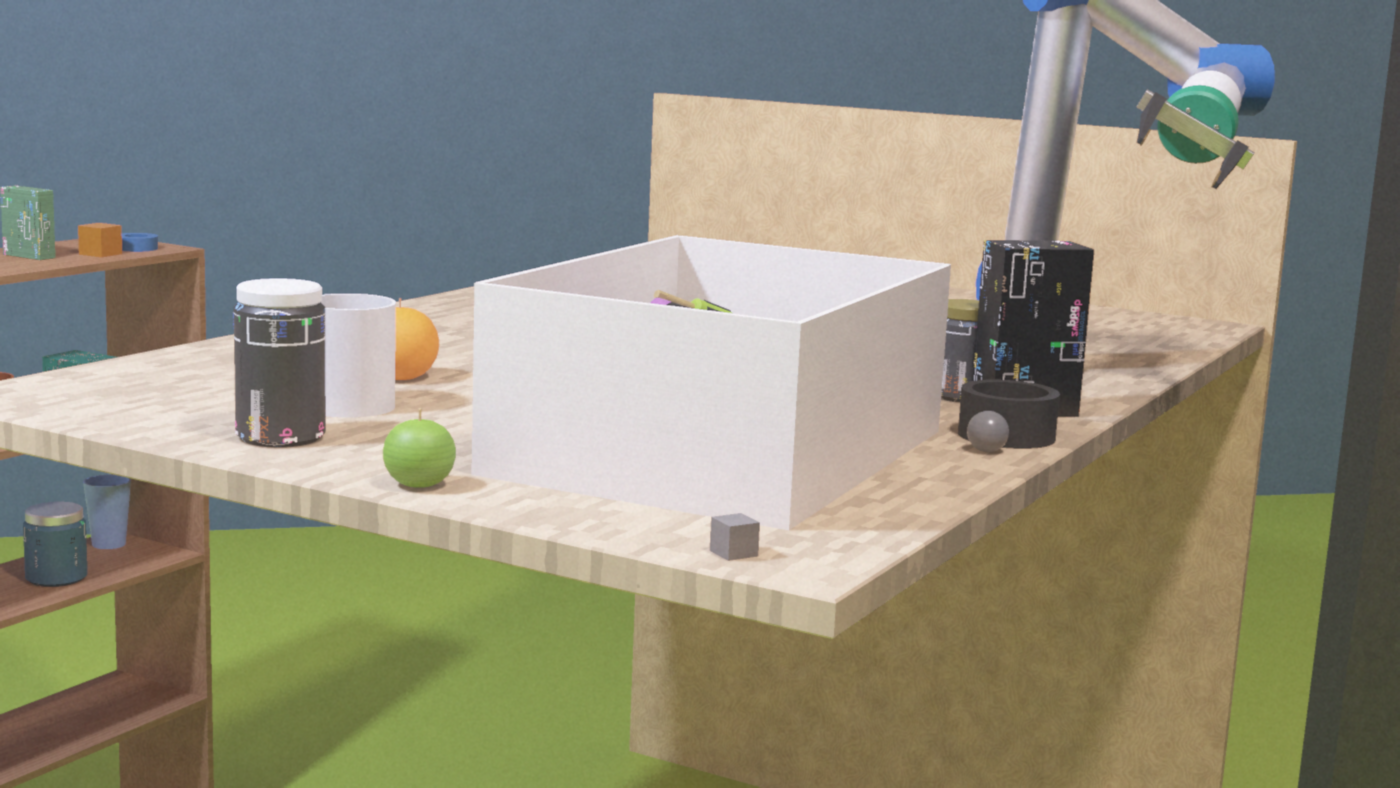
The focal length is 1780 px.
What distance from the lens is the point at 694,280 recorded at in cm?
187.5

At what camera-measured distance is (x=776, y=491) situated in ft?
4.72

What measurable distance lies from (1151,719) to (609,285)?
4.431 ft

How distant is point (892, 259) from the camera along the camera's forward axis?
1778 millimetres

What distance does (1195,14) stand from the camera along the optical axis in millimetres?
4671

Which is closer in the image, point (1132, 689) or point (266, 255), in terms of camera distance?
point (1132, 689)

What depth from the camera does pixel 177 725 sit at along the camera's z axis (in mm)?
2756

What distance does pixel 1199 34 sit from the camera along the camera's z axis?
198.9 cm

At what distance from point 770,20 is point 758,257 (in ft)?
8.74

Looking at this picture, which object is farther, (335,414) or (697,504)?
(335,414)

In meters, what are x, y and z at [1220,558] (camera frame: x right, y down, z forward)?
(0.756, 0.239, 2.588)

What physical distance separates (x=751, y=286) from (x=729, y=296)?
0.091 feet

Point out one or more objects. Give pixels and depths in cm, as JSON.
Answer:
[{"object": "jar", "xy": [280, 363], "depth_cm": 160.1}]

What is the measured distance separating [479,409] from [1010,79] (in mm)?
3295

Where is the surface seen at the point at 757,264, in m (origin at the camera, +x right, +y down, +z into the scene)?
(0.059, -0.134, 1.841)

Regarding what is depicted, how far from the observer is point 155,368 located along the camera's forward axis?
1923mm

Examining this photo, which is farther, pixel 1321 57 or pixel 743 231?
pixel 1321 57

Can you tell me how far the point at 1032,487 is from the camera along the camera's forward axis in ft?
5.41
